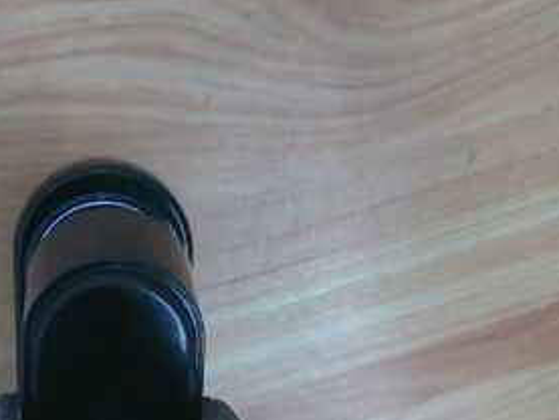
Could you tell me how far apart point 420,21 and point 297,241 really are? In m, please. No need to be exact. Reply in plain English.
Going straight from point 420,21 to point 297,241 covers 0.05 m.
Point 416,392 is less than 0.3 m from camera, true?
Yes.
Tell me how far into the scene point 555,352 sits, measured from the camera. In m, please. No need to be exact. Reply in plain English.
Along the camera's viewing axis, point 555,352 is 0.21 m out.
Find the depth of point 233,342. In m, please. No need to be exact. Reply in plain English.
The estimated depth of point 233,342 from the camera is 0.19 m.
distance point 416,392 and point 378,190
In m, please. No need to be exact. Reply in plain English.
Between point 416,392 and point 378,190, the distance is 0.05 m.
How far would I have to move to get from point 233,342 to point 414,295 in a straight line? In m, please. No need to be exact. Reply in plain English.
Taking depth into account, point 233,342 and point 414,295 are 0.04 m apart.
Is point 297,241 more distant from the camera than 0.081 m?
Yes.
